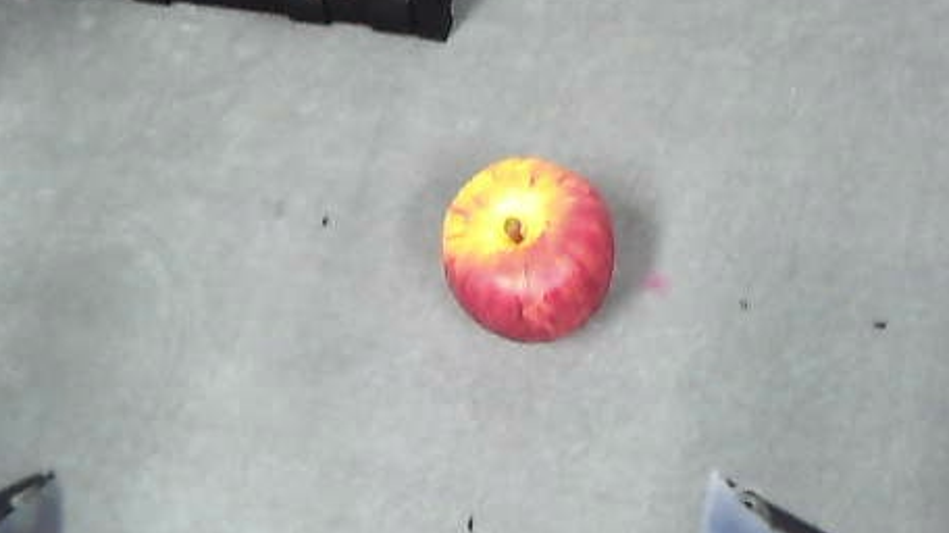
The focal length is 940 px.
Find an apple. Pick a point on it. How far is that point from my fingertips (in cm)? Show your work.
Where the fingertips would meet: at (404, 498), depth ≈ 13.4 cm
Apple: at (529, 246), depth ≈ 36.2 cm
Forward = object depth − fingertip depth = 36.2 − 13.4 = 22.8 cm
Right of the fingertips ≈ 4.8 cm
Down from the fingertips ≈ -5.3 cm
Distance = √(forward² + right² + down²) = √(22.8² + 4.8² + (-5.3)²) = 23.9 cm
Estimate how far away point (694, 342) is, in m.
0.40
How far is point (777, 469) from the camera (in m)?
0.37
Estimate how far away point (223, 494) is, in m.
0.41
